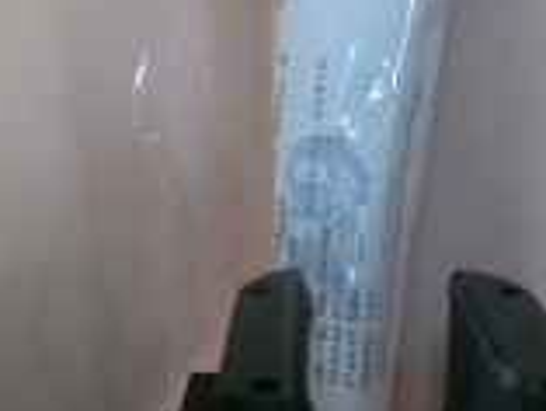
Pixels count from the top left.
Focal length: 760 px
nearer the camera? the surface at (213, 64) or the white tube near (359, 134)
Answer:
The white tube near (359, 134)
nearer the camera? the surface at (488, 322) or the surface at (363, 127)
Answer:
The surface at (488, 322)
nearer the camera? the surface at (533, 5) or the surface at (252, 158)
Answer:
The surface at (533, 5)
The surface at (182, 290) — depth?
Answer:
6.5in
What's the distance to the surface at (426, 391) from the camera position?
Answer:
5.8in
